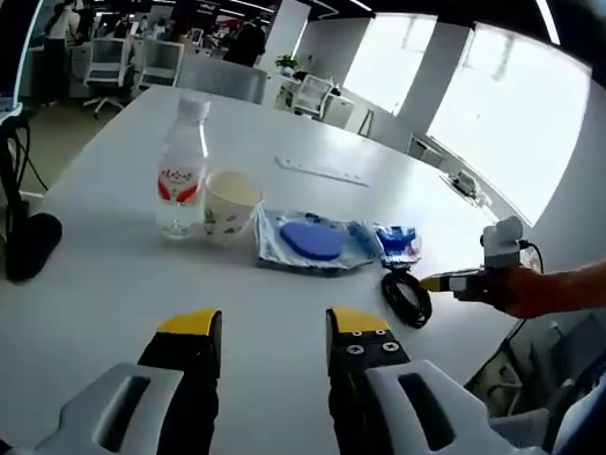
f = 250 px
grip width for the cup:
6.1 centimeters
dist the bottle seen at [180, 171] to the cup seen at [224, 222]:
8.1 centimeters
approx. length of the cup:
8.9 centimeters
